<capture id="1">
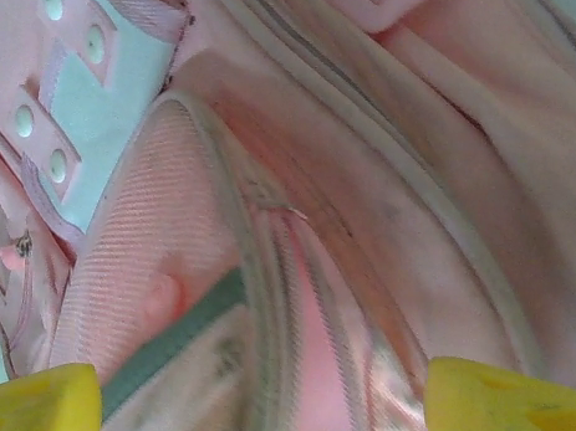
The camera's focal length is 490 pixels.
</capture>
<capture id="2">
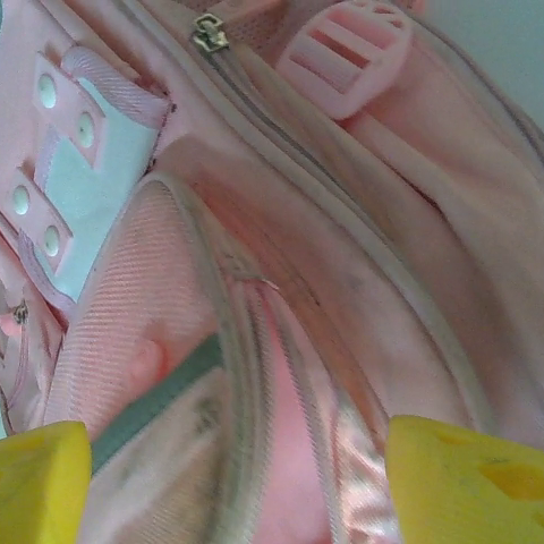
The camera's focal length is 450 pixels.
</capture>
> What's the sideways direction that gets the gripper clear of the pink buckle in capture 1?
Right
